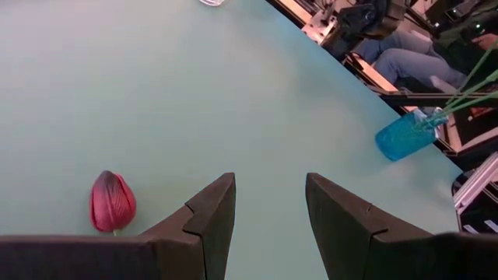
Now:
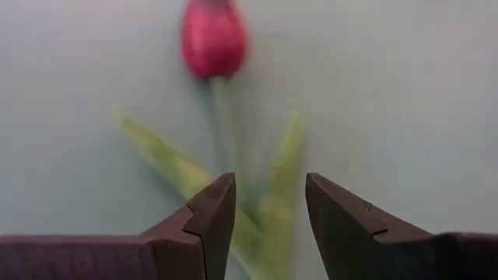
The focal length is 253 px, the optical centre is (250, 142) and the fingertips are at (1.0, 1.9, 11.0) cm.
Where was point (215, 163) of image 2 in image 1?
out of view
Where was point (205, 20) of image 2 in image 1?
[103, 202]
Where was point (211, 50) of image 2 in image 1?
[108, 218]
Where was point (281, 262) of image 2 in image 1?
out of view
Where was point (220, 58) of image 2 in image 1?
[114, 222]
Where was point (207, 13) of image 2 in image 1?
[104, 197]
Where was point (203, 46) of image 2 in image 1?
[103, 216]
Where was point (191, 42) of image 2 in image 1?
[94, 215]
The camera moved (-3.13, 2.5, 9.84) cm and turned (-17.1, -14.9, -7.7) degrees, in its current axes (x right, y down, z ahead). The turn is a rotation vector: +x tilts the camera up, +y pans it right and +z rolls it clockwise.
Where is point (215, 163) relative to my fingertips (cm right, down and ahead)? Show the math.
In image 1: out of view, so can't triangulate
Depth ≈ 13.1 cm
Right of the camera = (x − centre x) × depth / focal length = (215 − 250) × 13.1 / 253 = -1.8 cm
Down from the camera = (y − centre y) × depth / focal length = (163 − 142) × 13.1 / 253 = 1.1 cm
From the fingertips = (right, down, depth) − fingertips = (-1.8, 1.1, 13.1) − (1.0, 1.9, 11.0) = (-2.8, -0.8, 2.1) cm
Would the fingertips close on that exact spot? no
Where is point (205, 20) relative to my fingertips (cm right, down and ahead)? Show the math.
In image 1: (103, 202)
Lens distortion: small
Corrected for the turn = (103, 202) rotated by (17.1, 14.9, 7.7) degrees = (182, 109)
Disparity in y = 109 − 20 = 89 px
Pixels from centre = 109 − 142 = -33 px
Depth = (focal length × move down − pixels from centre × move ahead) / disparity = (253 × 2.5 − (-33) × 9.84) / 89 = (632.5 − (-324.72)) / 89 = 957.22 / 89 = 10.8 cm
Right of the camera = (x − centre x) × depth / focal length = (205 − 250) × 10.8 / 253 = -1.9 cm
Down from the camera = (y − centre y) × depth / focal length = (20 − 142) × 10.8 / 253 = -5.2 cm
From the fingertips = (right, down, depth) − fingertips = (-1.9, -5.2, 10.8) − (1.0, 1.9, 11.0) = (-2.9, -7.1, -0.2) cm
Would the fingertips close on that exact spot? no
